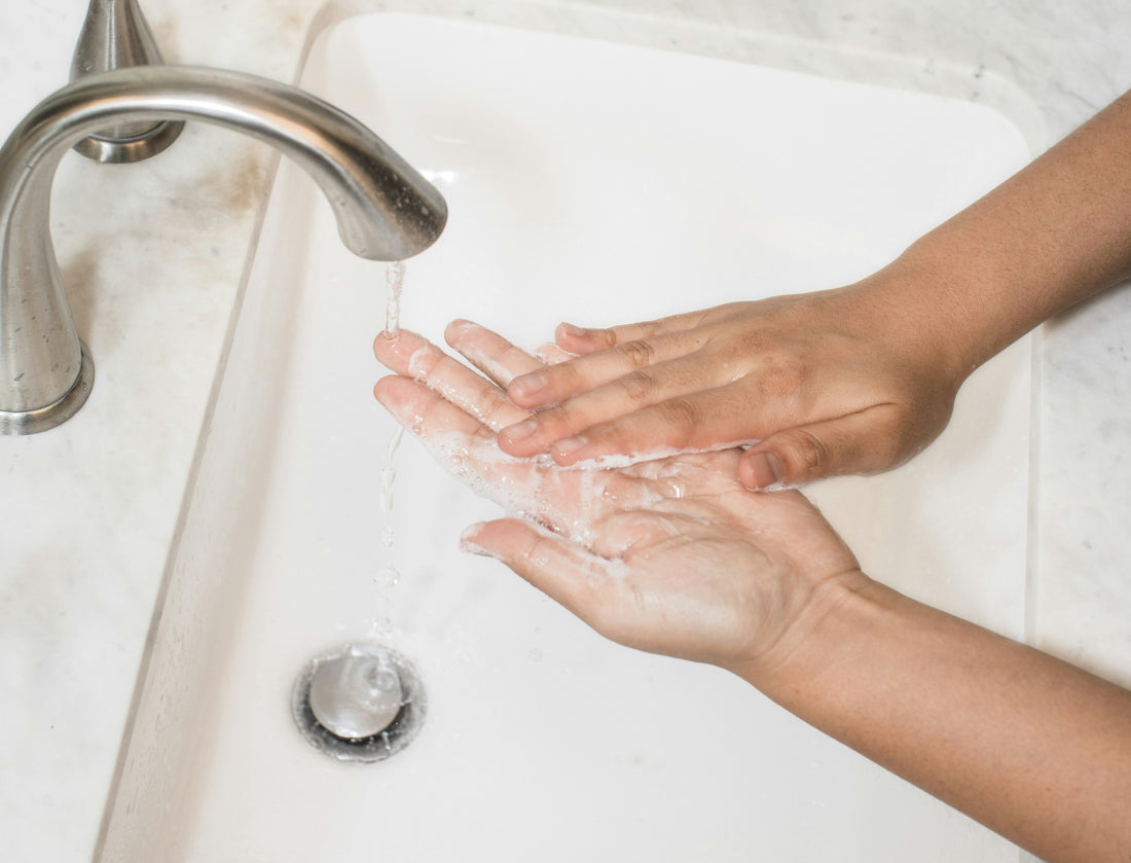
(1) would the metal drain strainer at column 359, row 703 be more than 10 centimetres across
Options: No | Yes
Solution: No
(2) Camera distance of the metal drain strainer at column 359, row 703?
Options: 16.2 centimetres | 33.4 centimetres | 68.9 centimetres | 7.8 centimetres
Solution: 68.9 centimetres
